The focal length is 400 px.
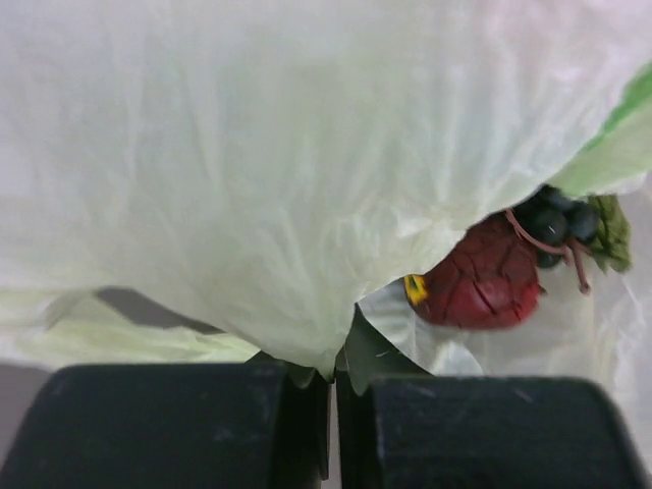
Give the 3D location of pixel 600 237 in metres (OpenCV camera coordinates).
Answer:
(0.147, -0.004, 0.216)

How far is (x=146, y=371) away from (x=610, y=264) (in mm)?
247

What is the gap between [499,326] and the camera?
19.8cm

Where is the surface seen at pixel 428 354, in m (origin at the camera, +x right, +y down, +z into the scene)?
(0.055, 0.062, 0.225)

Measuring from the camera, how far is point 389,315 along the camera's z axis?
0.741 ft

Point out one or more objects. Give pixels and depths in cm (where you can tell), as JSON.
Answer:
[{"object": "bag", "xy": [255, 183]}, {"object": "dark red fruit", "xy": [484, 283], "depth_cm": 18.9}]

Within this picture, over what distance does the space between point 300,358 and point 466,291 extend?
12.8 cm

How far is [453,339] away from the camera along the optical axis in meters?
0.23

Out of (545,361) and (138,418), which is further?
(545,361)

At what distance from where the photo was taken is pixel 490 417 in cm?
3.1

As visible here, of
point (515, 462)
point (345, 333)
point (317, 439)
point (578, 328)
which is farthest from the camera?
point (578, 328)

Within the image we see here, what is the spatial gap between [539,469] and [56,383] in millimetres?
40

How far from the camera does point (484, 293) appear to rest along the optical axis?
18.9 cm

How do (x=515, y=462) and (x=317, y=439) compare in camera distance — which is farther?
(x=317, y=439)

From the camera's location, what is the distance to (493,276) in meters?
0.19

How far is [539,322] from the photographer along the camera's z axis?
0.22 metres

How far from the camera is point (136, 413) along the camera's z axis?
0.03 metres
